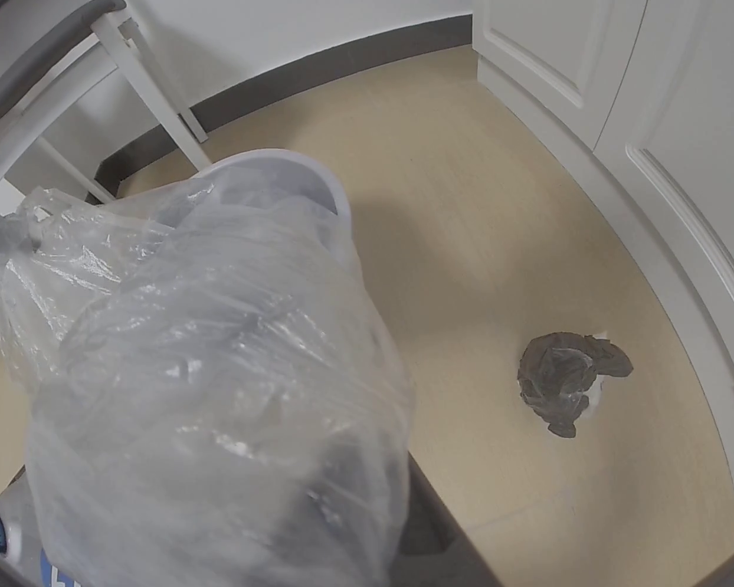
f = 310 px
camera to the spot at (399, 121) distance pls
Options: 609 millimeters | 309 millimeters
609 millimeters
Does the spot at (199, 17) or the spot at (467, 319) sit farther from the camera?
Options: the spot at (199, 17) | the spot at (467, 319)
the spot at (199, 17)
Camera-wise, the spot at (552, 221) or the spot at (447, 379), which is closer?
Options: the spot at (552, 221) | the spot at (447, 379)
the spot at (447, 379)
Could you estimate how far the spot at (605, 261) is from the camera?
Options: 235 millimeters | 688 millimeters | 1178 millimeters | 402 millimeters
402 millimeters
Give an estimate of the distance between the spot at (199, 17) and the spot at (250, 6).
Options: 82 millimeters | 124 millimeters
124 millimeters
